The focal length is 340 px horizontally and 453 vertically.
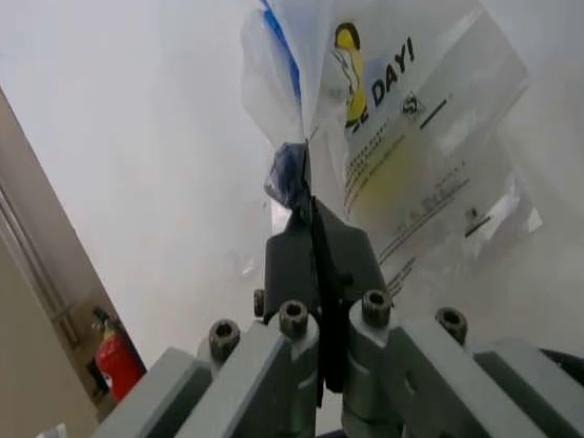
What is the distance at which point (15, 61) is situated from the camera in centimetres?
77.8

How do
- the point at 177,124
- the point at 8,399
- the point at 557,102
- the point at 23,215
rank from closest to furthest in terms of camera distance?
the point at 557,102, the point at 177,124, the point at 8,399, the point at 23,215

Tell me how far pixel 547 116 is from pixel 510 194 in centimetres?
8.8

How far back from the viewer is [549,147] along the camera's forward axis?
1.565ft

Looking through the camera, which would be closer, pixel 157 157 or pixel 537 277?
pixel 537 277

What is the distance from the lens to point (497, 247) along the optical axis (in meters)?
0.533

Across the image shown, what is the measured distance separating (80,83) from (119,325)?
0.493m

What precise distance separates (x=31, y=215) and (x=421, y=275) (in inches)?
128.93

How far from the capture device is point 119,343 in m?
0.923

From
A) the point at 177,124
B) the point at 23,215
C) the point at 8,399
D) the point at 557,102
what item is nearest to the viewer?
the point at 557,102

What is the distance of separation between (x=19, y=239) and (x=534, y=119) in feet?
11.961

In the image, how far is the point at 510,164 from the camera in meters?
0.498

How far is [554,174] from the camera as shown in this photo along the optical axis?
0.484 m

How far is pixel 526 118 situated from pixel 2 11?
1063 mm

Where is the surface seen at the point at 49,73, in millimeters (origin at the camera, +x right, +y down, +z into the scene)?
(-562, -254, 754)

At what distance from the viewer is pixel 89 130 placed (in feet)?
2.496

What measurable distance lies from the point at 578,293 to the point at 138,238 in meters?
0.837

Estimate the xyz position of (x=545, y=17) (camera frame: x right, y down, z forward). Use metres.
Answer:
(0.319, -0.190, 0.443)

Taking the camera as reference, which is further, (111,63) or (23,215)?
(23,215)

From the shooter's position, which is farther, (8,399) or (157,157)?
(8,399)

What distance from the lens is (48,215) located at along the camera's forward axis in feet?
8.828

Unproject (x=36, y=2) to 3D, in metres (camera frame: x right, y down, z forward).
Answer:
(-0.562, -0.357, 0.711)

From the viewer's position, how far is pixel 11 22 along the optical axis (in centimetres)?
75.2
